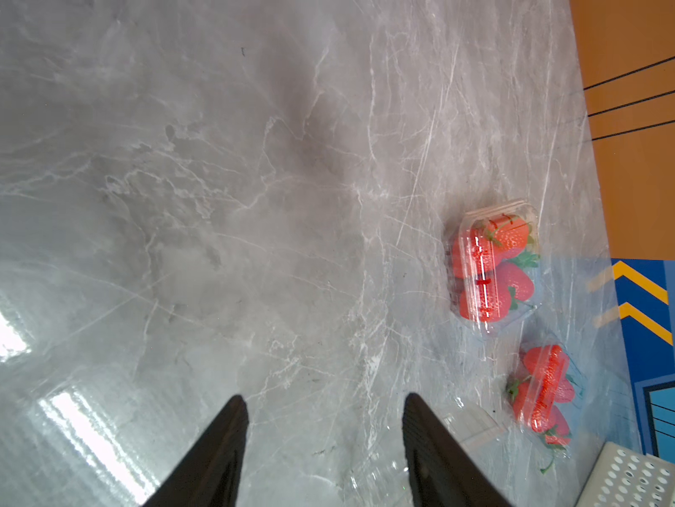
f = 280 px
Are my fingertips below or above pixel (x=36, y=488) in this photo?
Above
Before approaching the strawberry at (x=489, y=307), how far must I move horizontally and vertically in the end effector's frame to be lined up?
Right 13.4 cm and down 5.8 cm
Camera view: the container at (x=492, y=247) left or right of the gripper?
Right
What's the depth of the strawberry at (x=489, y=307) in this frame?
23.5 cm
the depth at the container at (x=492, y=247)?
23.3 cm
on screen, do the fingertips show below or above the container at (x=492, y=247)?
Below
